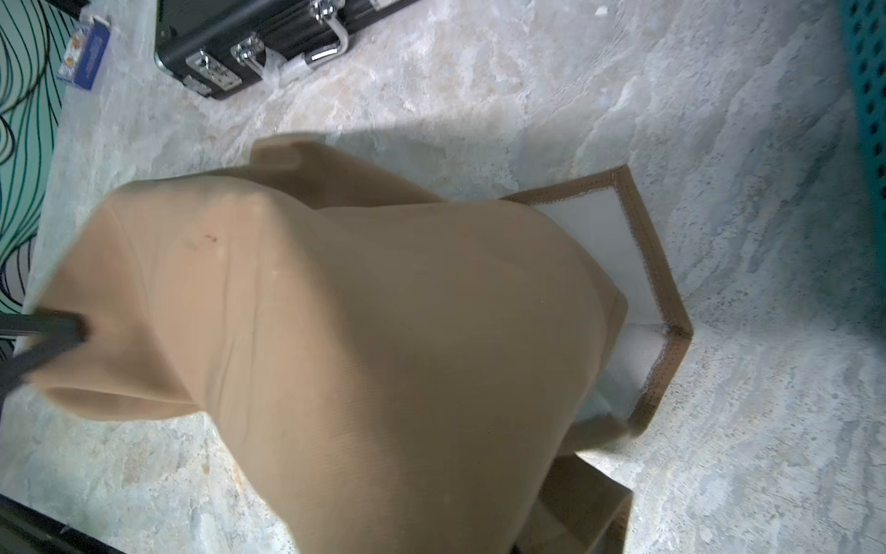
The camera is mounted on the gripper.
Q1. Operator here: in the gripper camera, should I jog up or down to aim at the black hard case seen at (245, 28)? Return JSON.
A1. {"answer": "up"}

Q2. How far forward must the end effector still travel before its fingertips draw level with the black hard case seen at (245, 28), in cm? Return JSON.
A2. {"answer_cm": 29.1}

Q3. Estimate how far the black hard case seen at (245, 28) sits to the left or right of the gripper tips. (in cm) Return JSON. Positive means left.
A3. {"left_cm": 19.3}

